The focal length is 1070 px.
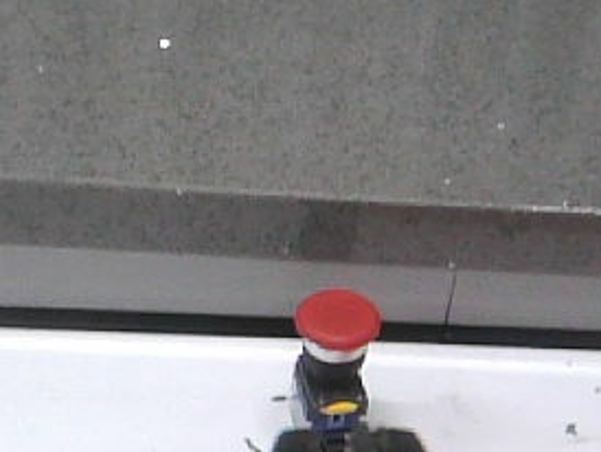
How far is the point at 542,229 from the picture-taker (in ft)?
1.726

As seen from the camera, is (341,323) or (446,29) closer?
(341,323)

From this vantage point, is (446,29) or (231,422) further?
(446,29)

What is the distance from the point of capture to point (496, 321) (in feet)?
1.903

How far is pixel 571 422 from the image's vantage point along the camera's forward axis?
1.754 feet

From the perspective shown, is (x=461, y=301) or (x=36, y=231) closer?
(x=36, y=231)

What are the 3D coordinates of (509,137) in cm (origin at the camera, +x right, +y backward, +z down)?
(11.3, -57.4, -4.8)

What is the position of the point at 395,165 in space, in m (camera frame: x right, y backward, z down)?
(0.049, -0.545, -0.031)

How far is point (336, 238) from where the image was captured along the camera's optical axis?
1.744 feet

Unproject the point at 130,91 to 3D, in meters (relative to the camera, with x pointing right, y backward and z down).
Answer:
(-0.092, -0.592, -0.073)

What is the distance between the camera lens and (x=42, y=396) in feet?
1.746

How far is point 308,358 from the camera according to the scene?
19.03 inches

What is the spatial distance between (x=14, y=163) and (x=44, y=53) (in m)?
0.116

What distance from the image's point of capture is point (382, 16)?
694 mm

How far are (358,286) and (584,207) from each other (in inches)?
4.83

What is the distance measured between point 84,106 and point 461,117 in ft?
0.663

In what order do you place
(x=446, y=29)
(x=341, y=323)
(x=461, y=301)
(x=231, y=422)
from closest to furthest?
(x=341, y=323), (x=231, y=422), (x=461, y=301), (x=446, y=29)

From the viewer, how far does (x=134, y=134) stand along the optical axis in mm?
554

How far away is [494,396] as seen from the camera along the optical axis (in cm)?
54.7

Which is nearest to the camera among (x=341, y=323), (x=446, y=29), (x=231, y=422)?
(x=341, y=323)

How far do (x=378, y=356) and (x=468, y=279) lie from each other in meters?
0.063

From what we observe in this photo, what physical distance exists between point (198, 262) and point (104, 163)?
68mm

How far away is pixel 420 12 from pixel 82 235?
287 millimetres
